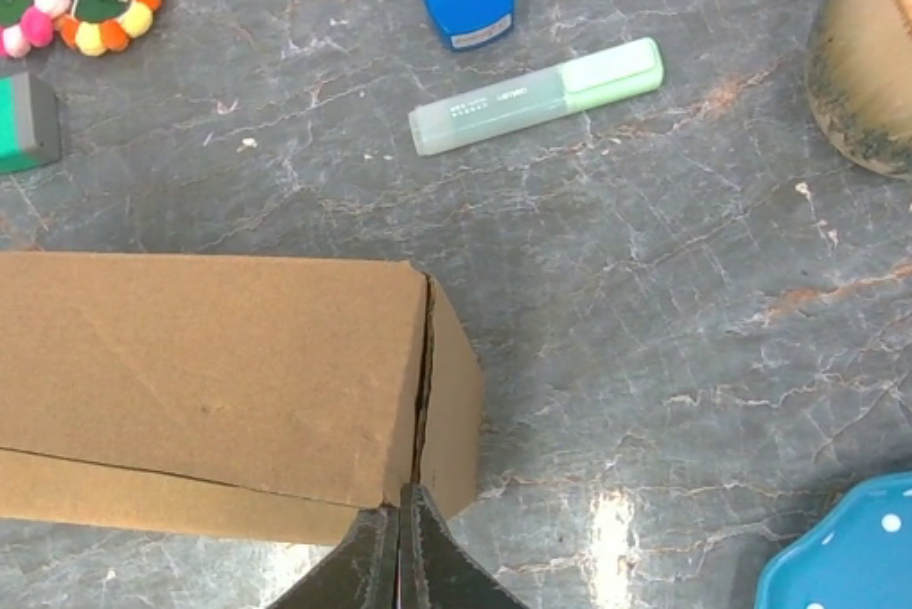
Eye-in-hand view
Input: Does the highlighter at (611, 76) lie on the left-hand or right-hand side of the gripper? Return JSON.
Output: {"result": "right"}
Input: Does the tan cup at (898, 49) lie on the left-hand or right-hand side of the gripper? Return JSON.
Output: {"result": "right"}
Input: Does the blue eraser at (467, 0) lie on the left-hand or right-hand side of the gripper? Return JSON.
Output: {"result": "right"}
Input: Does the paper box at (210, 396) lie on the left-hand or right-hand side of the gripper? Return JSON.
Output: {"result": "left"}
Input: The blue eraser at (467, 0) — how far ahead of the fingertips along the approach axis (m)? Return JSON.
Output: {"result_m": 0.273}
